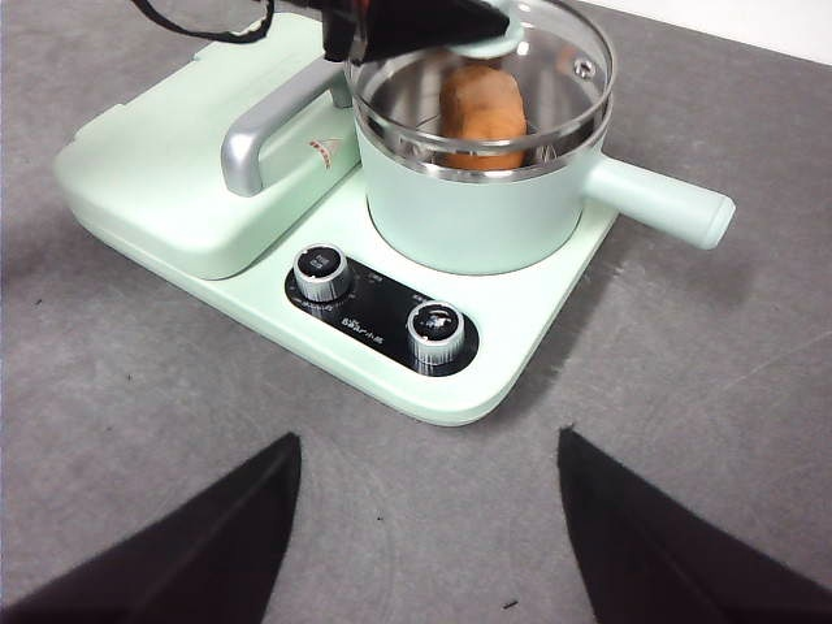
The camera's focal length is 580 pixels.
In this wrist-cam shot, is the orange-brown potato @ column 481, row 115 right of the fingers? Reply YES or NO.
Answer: YES
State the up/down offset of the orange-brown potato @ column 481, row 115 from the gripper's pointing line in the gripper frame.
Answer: Up 54 millimetres
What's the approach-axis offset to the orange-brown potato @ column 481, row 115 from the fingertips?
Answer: Roughly 263 millimetres
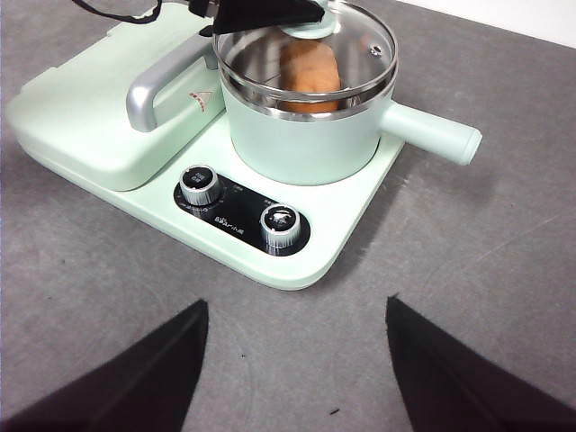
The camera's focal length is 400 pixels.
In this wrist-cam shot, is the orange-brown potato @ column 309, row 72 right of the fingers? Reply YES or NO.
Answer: YES
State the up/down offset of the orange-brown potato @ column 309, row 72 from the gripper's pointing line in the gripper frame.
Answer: Up 60 millimetres
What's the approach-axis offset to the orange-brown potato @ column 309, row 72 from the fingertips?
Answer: Roughly 266 millimetres
